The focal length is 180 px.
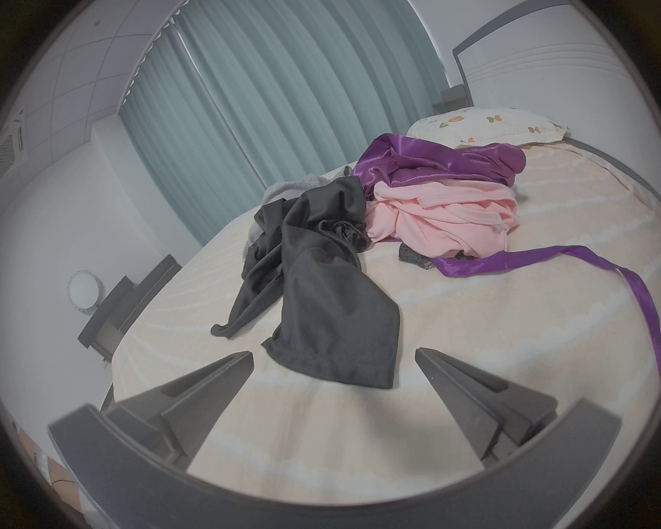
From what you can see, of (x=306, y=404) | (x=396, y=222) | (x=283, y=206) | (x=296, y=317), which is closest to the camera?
(x=306, y=404)

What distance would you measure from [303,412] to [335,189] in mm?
248

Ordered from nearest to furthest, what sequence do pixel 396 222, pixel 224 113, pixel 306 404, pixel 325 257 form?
pixel 306 404 < pixel 325 257 < pixel 396 222 < pixel 224 113

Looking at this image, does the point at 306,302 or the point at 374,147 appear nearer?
the point at 306,302

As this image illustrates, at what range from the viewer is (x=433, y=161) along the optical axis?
17.9cm

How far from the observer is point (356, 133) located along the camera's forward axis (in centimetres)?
112.7

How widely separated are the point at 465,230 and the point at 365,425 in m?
0.186

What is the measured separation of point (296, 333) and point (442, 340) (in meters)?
0.130

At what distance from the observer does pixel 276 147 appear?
1.302 metres

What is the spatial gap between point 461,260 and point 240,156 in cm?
187.0

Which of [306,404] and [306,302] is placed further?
[306,302]

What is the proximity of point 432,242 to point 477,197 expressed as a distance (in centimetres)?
7.3

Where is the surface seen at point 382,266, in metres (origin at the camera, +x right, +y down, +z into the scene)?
(0.064, 0.001, 0.215)

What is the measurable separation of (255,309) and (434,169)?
30.1cm

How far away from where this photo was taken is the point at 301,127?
1.168 m

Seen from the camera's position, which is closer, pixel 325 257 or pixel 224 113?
pixel 325 257

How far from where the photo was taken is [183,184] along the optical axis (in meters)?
1.696

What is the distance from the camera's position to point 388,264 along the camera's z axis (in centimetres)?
21.2

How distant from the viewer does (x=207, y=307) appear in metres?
0.349

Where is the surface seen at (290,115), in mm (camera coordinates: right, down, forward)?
(-306, -1151, 1110)

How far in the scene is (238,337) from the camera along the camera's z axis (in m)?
0.229

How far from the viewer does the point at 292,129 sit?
118.5cm

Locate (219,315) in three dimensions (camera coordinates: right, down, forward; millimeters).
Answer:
(-210, 96, 298)
